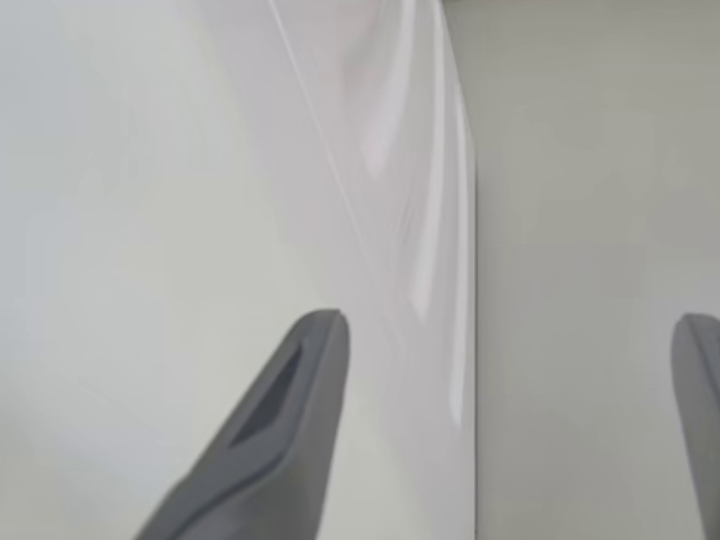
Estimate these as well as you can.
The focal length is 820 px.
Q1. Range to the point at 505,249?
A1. 68.0 cm

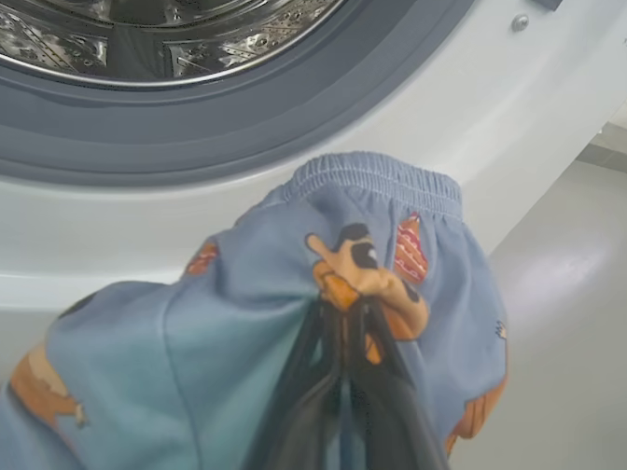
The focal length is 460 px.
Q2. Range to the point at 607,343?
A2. 82.2 cm

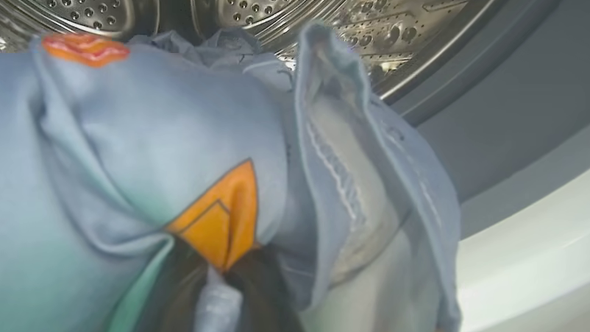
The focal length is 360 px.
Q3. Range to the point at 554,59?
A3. 15.2 cm

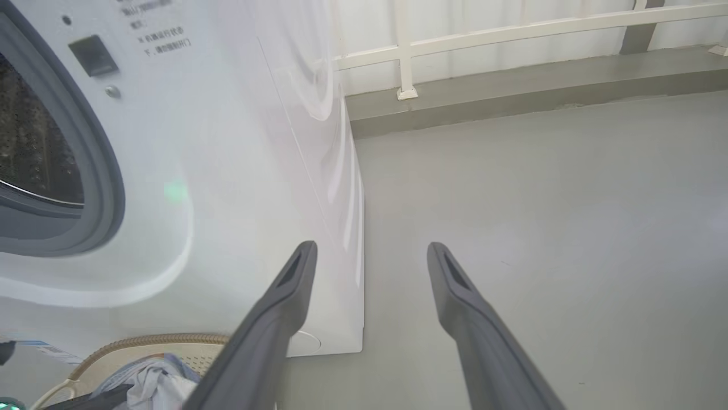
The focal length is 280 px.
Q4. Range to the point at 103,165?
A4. 22.3 cm

